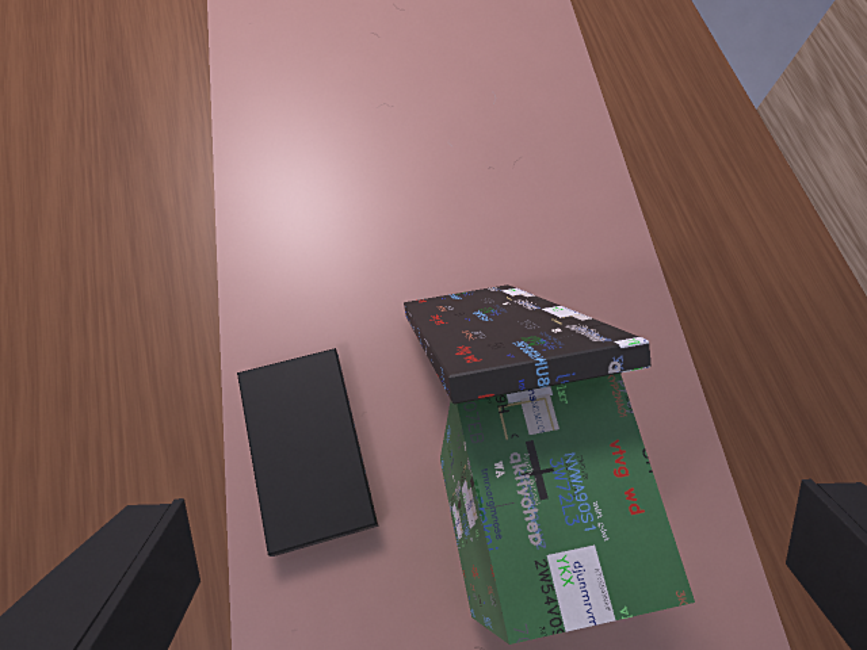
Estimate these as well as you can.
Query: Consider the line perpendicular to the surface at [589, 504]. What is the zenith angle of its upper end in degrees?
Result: 0°
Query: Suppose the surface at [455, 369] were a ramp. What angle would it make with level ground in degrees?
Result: 57°
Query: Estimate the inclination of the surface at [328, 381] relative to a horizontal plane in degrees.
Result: 0°
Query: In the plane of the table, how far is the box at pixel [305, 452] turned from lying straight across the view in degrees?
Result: 74°
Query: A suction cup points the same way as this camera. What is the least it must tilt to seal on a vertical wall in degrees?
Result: 68°
